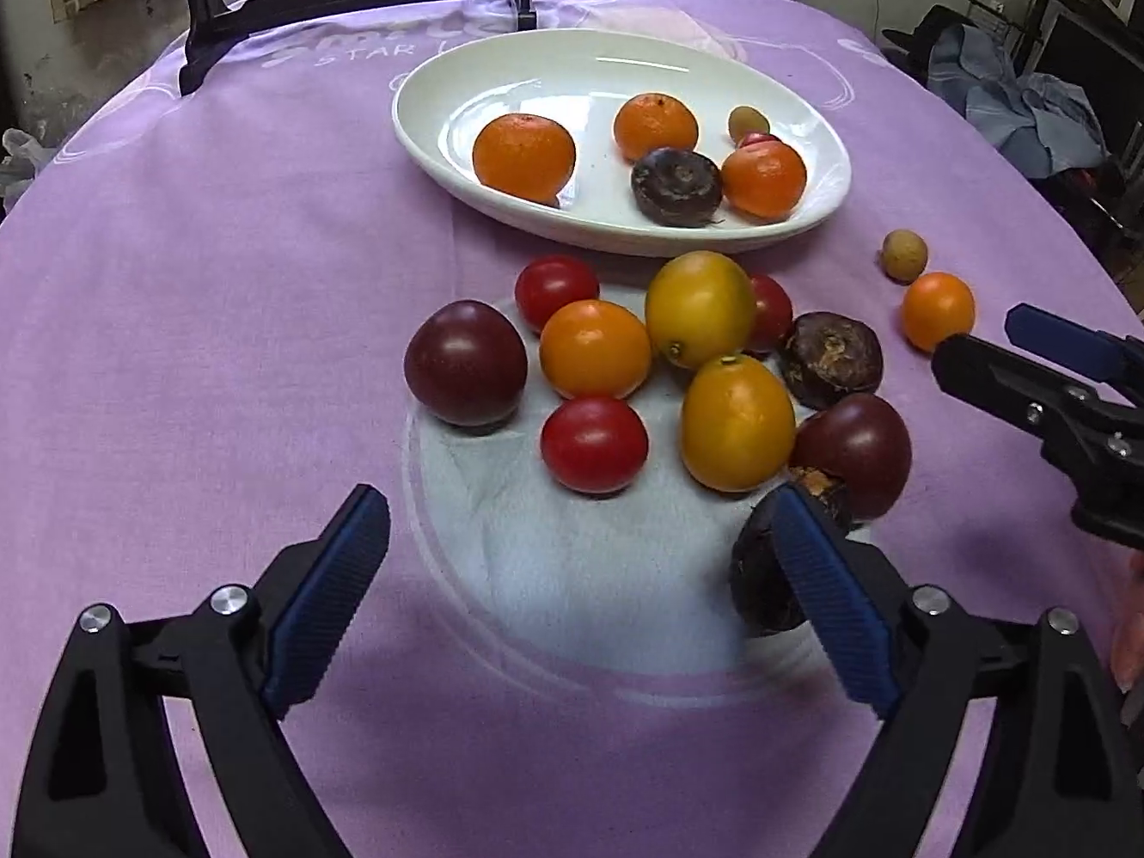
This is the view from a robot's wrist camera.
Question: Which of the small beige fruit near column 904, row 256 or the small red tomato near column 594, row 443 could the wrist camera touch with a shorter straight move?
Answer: the small red tomato

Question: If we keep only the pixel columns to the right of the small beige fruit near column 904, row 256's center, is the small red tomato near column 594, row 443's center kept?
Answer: no

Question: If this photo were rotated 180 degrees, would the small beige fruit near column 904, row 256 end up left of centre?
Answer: yes

